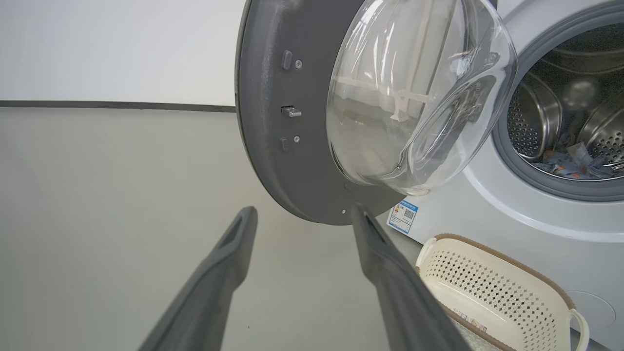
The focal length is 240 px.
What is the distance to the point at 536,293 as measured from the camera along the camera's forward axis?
46.6 cm

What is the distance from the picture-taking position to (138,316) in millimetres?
465

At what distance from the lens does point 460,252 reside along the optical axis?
550mm

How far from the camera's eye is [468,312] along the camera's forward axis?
510 millimetres

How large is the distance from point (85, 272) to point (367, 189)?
2.171ft

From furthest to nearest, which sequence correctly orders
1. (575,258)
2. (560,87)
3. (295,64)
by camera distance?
(560,87) → (575,258) → (295,64)

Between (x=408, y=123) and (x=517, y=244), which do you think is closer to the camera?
(x=408, y=123)

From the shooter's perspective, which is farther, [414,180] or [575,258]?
[575,258]

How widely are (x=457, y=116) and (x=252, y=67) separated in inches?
9.64

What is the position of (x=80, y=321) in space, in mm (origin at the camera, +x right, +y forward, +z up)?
(-456, 445, -297)

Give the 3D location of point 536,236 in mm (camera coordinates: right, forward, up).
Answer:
(459, 469, -133)

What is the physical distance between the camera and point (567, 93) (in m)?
0.59

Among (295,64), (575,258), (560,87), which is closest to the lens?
(295,64)

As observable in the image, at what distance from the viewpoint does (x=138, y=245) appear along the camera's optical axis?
608 mm

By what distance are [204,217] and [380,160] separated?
61.7 centimetres

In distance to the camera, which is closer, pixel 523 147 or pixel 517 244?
pixel 517 244

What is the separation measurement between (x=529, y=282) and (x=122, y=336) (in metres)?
0.81

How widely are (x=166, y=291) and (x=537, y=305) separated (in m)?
0.78

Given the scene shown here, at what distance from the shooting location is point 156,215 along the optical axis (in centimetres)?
70.0

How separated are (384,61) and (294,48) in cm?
8.9

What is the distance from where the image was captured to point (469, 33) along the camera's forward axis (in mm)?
253

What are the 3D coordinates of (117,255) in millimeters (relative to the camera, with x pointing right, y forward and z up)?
(-479, 577, -209)

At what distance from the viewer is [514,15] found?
383 mm
